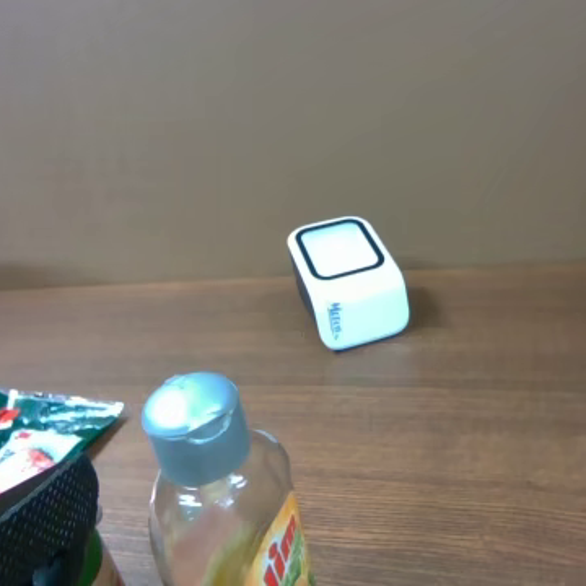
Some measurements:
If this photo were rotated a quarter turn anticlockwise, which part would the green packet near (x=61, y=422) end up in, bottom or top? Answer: bottom
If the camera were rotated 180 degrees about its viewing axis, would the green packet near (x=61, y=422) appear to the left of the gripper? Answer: no
